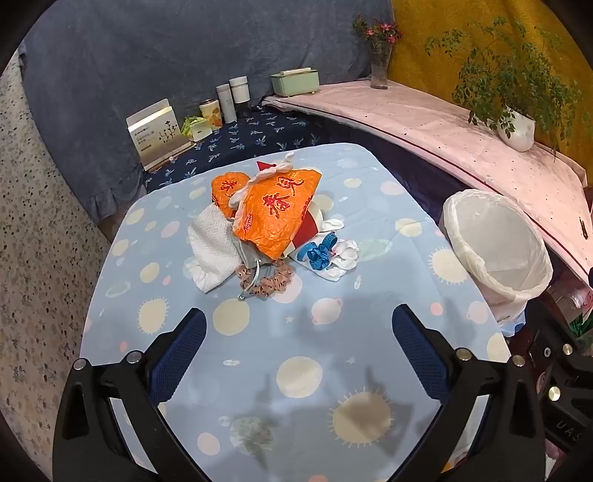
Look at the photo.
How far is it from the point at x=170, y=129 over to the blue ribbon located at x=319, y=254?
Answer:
Roughly 89.2 centimetres.
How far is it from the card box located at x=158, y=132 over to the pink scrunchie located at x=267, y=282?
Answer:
Roughly 86.6 centimetres.
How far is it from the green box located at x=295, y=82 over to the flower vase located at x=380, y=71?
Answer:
Roughly 49.4 centimetres.
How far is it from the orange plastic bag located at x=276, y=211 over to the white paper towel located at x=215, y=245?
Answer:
Roughly 10.7 centimetres.
